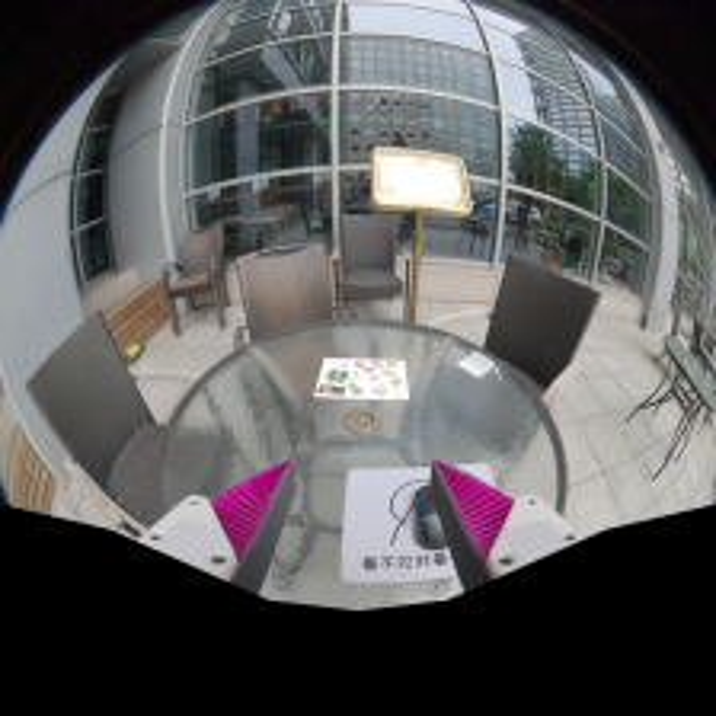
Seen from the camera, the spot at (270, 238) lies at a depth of 287 cm.
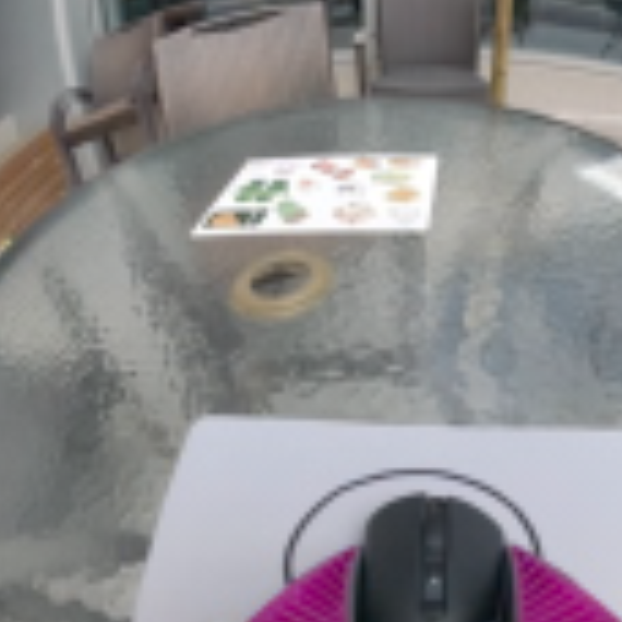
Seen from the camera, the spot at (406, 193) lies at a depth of 43 cm.
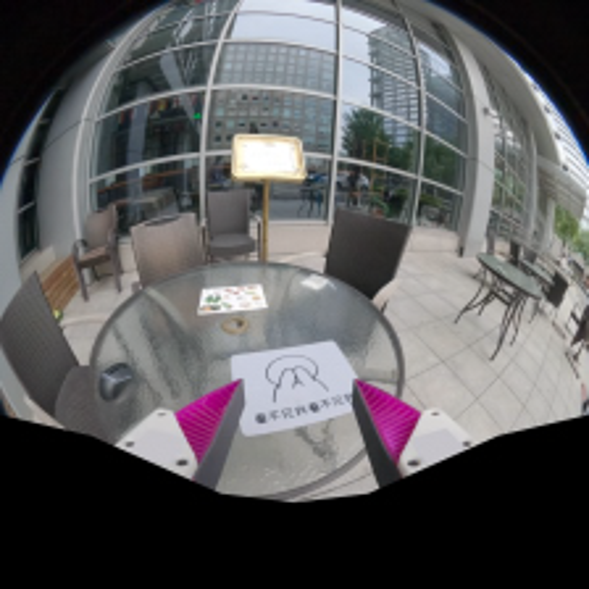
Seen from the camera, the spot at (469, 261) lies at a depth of 387 cm.
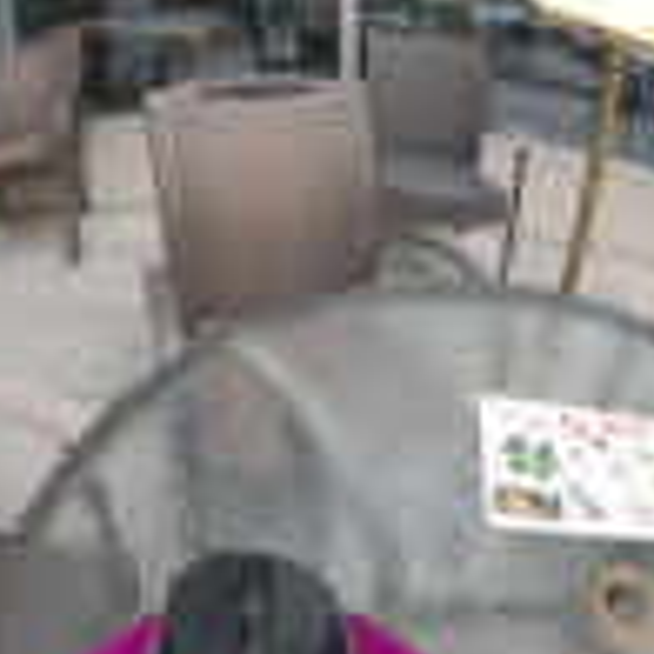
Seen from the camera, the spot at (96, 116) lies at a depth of 279 cm.
